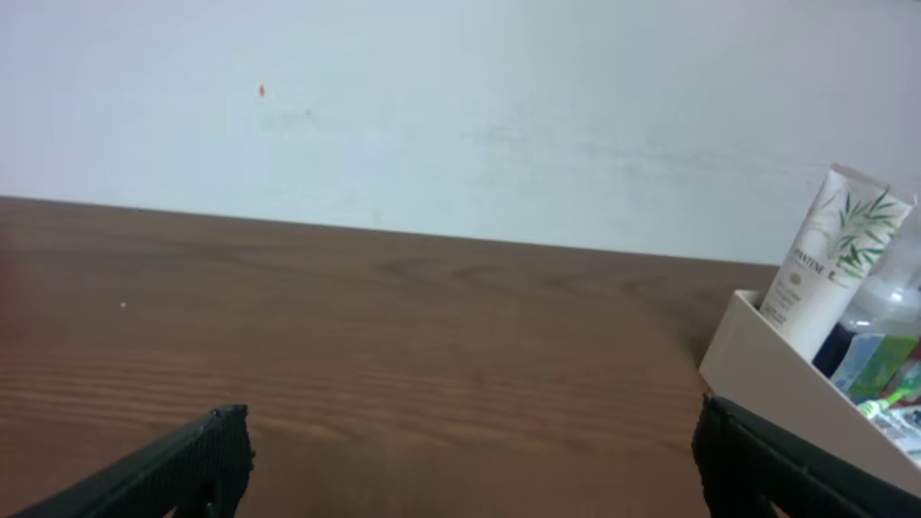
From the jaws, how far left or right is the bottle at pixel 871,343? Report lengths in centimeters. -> 32.2 centimetres to the right
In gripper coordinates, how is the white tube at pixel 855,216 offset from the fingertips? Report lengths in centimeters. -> 27.1 centimetres to the right, then 4.2 centimetres down, then 23.1 centimetres forward
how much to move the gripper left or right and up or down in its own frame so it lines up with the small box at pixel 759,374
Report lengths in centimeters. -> 23.3 centimetres to the right, then 17.0 centimetres down
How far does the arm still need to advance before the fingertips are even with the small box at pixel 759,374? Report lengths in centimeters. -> Approximately 21.9 centimetres
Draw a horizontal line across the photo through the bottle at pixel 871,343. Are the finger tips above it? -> No
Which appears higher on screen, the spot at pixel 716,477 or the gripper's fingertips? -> The gripper's fingertips
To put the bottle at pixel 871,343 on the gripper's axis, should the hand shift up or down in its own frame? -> Down
